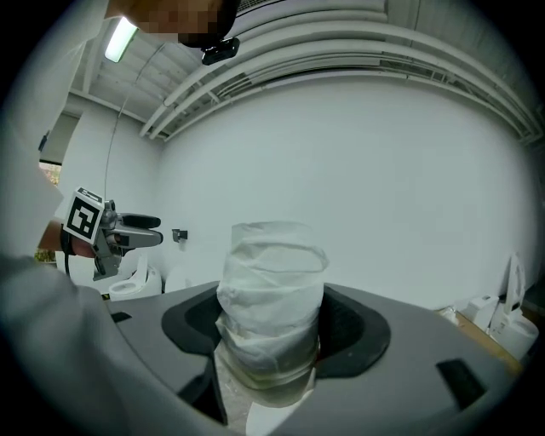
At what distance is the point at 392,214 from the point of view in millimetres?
626

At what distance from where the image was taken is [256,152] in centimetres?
100.4

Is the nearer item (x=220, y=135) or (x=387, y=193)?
(x=387, y=193)

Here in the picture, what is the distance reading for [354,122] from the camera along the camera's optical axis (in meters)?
0.725

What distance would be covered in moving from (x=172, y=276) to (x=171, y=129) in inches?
94.30

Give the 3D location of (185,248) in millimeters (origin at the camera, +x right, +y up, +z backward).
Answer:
(-1017, -344, -1288)

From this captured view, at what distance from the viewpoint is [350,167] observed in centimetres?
73.5

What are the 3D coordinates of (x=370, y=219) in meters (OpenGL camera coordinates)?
(0.583, -0.006, -0.678)

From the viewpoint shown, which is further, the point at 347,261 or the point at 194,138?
the point at 194,138

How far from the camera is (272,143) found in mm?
955

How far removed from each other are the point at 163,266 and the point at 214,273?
1199 mm

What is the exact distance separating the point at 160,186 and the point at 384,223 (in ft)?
9.159

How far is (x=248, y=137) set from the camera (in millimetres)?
1055

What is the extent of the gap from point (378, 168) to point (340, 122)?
1.455ft

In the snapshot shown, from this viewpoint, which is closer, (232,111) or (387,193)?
(387,193)

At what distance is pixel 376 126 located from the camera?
66.1 centimetres

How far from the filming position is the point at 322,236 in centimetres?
77.8
